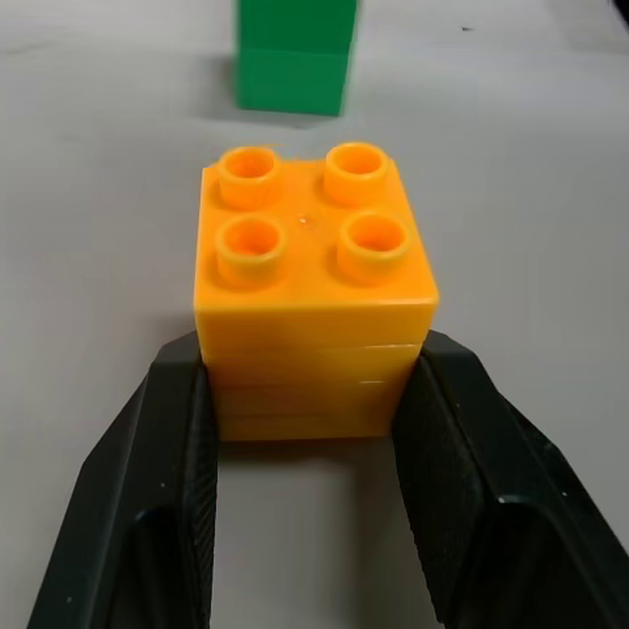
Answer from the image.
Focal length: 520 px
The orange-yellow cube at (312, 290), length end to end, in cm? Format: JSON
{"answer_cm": 4.8}
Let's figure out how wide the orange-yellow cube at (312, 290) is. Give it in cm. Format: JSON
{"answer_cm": 3.4}
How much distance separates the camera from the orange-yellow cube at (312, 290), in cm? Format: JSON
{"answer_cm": 7.3}
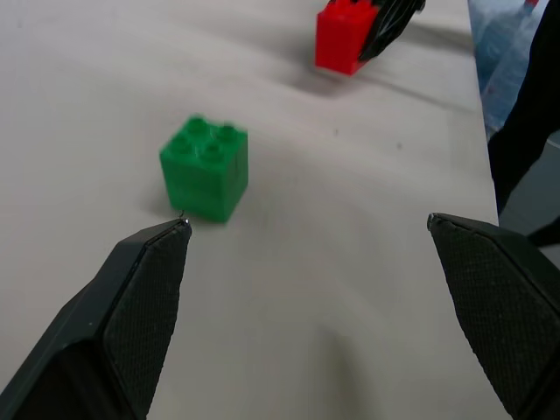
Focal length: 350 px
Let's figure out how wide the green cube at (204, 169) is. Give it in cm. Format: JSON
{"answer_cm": 4.9}
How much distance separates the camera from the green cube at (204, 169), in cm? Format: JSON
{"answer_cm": 15.9}
